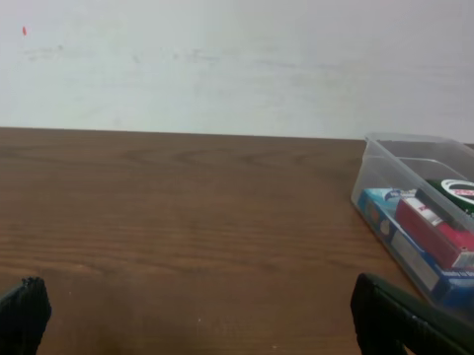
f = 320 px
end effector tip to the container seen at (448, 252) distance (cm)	32.1
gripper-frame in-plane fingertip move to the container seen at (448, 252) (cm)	right: 24.3 and down: 12.5
